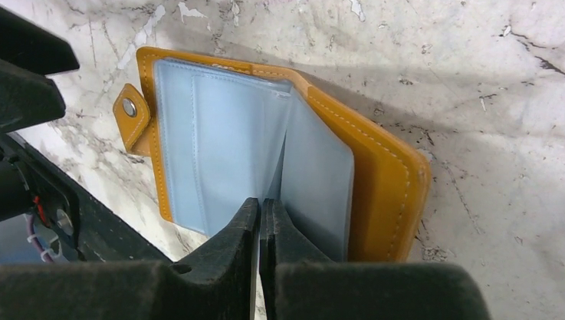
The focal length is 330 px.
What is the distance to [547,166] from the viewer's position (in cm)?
10.1

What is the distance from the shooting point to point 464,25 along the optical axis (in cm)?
10.3

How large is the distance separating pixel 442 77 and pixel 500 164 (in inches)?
1.34

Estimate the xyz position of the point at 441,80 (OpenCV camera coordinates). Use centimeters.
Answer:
(5.3, -2.7, 11.1)

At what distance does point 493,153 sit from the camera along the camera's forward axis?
0.356 feet

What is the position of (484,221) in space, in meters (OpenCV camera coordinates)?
(0.071, 0.021, 0.116)

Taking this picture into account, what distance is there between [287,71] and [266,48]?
0.80 inches

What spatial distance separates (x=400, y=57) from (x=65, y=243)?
1.290 ft

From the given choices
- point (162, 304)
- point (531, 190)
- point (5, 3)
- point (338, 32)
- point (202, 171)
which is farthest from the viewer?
point (5, 3)

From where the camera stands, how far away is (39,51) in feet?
0.44

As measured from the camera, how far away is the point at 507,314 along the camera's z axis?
0.12m

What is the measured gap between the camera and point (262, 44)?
147 mm

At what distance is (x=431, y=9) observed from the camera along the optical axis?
10.7 cm

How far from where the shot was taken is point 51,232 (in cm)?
38.1

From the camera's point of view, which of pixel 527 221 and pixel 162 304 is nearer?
pixel 162 304

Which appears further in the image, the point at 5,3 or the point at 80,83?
the point at 5,3

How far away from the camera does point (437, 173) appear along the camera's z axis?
0.12 metres

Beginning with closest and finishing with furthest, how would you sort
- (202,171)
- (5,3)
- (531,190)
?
(531,190), (202,171), (5,3)

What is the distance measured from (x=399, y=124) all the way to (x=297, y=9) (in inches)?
2.37

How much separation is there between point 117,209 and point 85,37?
13.5 cm

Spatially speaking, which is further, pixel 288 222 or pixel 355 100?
pixel 355 100

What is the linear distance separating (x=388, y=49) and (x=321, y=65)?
27 mm

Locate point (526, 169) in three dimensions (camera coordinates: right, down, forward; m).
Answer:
(0.077, 0.003, 0.105)
